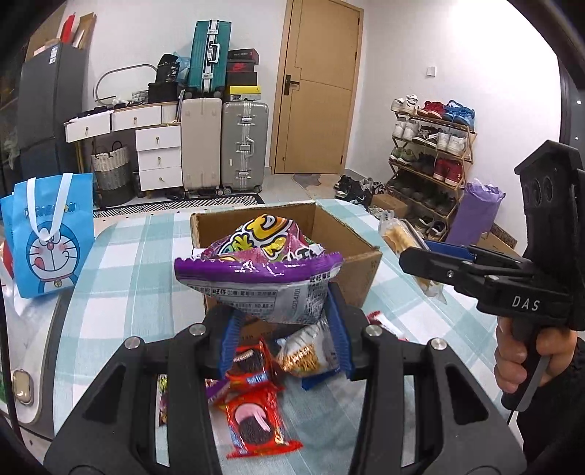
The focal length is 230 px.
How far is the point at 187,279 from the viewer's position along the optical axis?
0.256ft

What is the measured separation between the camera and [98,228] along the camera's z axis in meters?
1.21

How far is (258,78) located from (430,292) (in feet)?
8.27

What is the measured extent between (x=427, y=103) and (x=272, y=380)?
2.10 metres

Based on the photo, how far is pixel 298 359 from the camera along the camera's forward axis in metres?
0.16

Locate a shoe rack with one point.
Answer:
(431, 154)

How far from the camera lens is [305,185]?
237.6 centimetres

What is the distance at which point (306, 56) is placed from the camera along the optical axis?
2.04m

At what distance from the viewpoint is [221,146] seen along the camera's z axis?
1.69 meters

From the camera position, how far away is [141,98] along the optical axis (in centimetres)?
136.5

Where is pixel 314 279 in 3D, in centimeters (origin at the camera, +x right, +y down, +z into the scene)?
(1.2, 2.1, 9.2)

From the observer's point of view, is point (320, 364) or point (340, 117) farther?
point (340, 117)

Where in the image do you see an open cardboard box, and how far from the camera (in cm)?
(362, 270), 25.3 cm

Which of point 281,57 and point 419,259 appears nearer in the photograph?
point 419,259

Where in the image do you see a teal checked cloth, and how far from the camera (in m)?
[139,256], 0.362 m

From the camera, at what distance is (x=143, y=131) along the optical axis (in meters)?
1.34

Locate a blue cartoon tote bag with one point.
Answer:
(48, 238)

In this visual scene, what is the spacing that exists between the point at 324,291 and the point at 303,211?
264mm

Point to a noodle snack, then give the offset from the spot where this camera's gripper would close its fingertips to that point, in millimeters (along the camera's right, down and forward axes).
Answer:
(311, 351), offset (22, 71, 42)

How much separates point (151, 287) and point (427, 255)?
14.34 inches

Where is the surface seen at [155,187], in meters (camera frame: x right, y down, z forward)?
(-1.071, -0.339, 1.616)

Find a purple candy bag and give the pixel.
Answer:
(260, 263)

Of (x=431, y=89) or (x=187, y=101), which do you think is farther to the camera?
(x=431, y=89)
